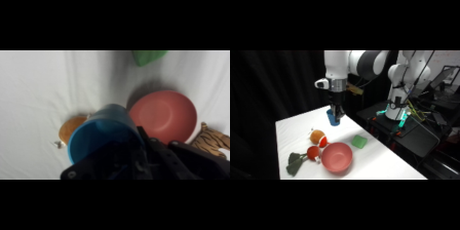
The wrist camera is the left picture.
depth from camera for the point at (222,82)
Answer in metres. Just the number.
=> 0.330
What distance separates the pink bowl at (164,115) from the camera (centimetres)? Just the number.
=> 36.5
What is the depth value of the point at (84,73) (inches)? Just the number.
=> 13.3
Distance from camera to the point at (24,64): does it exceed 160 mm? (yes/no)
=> Yes
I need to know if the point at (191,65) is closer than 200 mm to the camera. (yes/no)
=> No
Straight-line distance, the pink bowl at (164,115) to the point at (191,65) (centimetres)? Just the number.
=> 14.6
